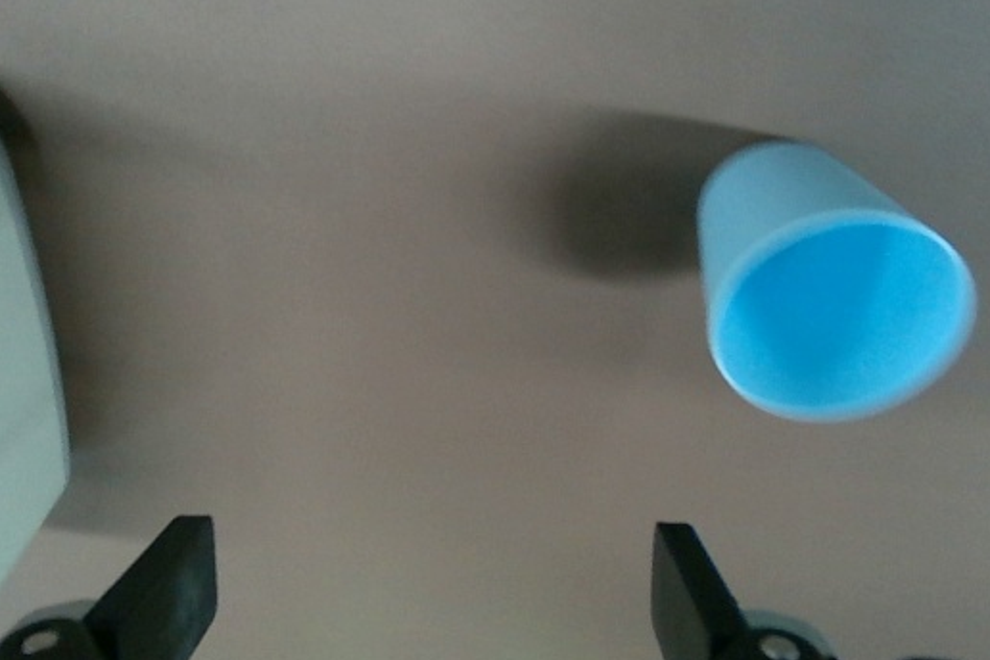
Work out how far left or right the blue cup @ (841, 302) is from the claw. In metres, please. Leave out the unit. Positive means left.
-0.146
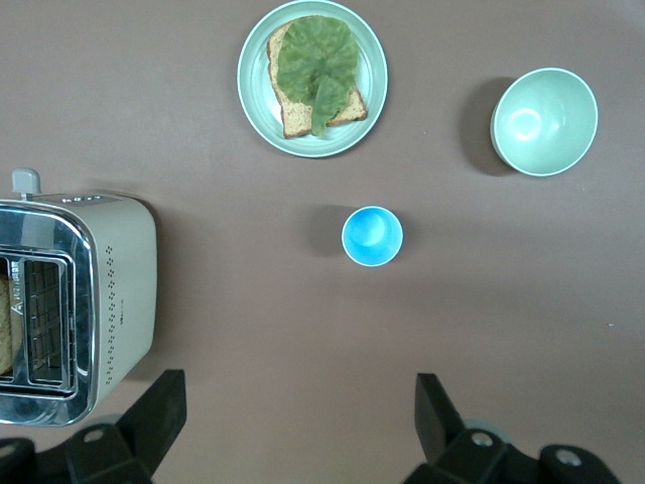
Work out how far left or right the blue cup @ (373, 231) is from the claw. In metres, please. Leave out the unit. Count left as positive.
-0.080
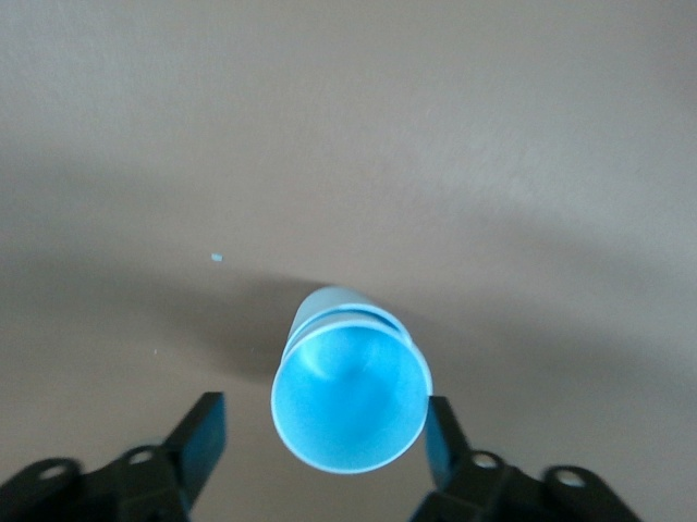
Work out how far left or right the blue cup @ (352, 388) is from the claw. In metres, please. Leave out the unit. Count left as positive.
-0.010
